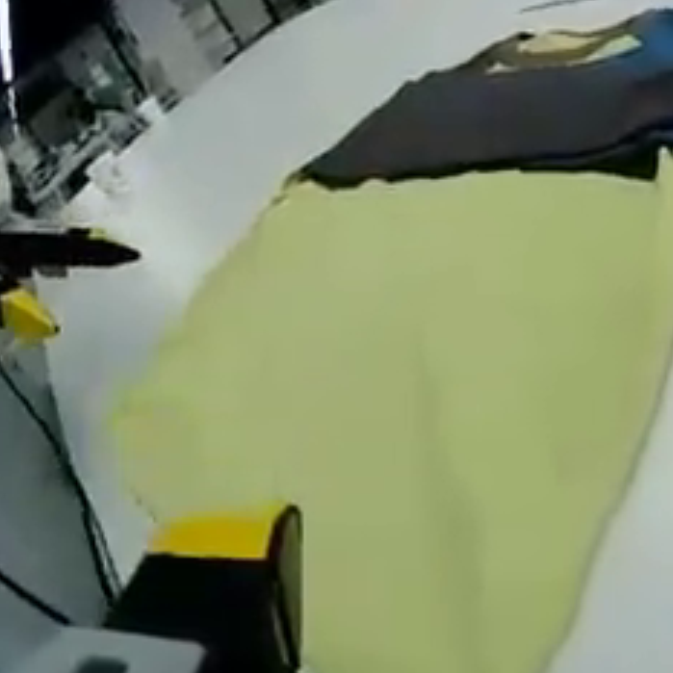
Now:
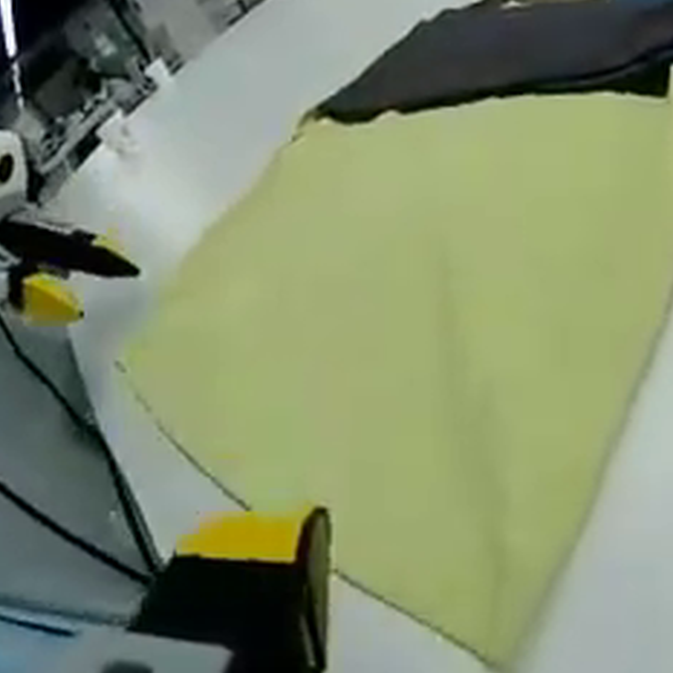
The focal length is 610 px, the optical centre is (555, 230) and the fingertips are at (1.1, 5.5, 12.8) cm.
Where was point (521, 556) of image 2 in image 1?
[500, 669]
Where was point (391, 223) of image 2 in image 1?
[371, 303]
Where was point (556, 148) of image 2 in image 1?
[539, 232]
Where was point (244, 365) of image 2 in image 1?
[224, 441]
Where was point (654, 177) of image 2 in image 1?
[639, 270]
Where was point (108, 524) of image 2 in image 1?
[79, 586]
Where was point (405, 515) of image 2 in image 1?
[385, 607]
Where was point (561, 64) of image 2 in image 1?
[548, 140]
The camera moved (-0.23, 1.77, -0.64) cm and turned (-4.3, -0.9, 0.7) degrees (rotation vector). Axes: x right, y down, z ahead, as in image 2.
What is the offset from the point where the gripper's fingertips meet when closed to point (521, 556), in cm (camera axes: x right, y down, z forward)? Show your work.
Same point in image 1: (500, 669)
Lens distortion: too large to triangulate
Depth ≈ 14.0 cm
Right of the camera ≈ -0.9 cm
Down from the camera ≈ 8.3 cm
Offset = (right, down, depth) - fingertips = (-0.9, 8.3, 14.0) - (1.1, 5.5, 12.8) = (-2.0, 2.8, 1.2) cm
If I closed now, would that point be between the fingertips? no
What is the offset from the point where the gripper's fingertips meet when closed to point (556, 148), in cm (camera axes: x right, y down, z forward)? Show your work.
Same point in image 1: (539, 232)
Lens distortion: small
Corrected for the turn = (539, 232) rotated by (4.3, 0.9, -0.7) degrees = (548, 186)
Shift in y = 186 - 148 = 38 px
Pixels from centre = 186 - 230 = -44 px
Depth = (focal length × move down - pixels from centre × move ahead) / shift = (610 × 1.77 - (-44) × (-0.64)) / 38 = (1079.7 - 28.16) / 38 = 1051.54 / 38 = 27.7 cm
Right of the camera = (x - centre x) × depth / focal length = (556 - 555) × 27.7 / 610 = 0.0 cm
Down from the camera = (y - centre y) × depth / focal length = (148 - 230) × 27.7 / 610 = -3.7 cm
Offset = (right, down, depth) - fingertips = (0.0, -3.7, 27.7) - (1.1, 5.5, 12.8) = (-1.1, -9.2, 14.9) cm
If I closed now, would that point be between the fingertips? no
